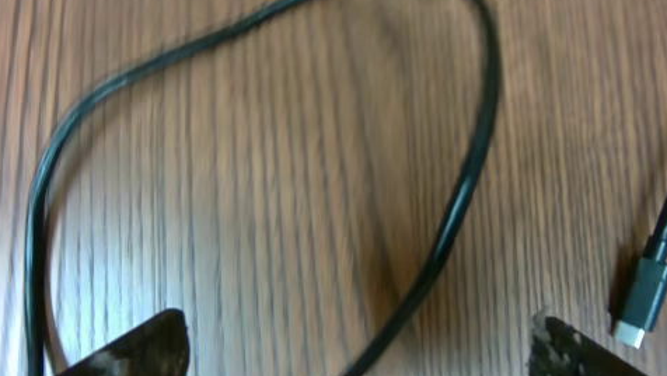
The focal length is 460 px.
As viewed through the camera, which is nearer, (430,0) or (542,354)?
(542,354)

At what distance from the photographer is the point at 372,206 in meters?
0.157

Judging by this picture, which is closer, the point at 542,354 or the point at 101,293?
the point at 542,354

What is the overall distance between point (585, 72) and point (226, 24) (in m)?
0.130

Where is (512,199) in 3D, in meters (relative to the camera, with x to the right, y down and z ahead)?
(0.062, 0.004, 0.153)

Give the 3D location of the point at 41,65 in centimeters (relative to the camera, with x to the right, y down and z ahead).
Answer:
(-10.6, -4.5, 17.1)

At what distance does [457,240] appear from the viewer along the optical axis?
0.153 meters

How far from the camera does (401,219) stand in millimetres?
155

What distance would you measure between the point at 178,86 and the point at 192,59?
0.011 metres

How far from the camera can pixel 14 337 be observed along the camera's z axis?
16.3 cm

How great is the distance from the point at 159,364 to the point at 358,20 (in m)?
0.127

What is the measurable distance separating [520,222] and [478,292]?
28mm

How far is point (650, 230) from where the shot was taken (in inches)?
5.82

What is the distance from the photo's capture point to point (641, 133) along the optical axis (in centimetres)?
15.1

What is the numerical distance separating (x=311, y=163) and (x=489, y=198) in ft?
0.206

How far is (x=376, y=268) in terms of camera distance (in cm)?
15.5

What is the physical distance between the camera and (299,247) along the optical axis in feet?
0.518

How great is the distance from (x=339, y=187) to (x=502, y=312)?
6.9 cm

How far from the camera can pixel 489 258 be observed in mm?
152

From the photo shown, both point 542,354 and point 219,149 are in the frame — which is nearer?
point 542,354

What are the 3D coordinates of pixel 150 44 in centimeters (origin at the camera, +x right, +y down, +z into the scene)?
(-6.6, -5.2, 16.9)
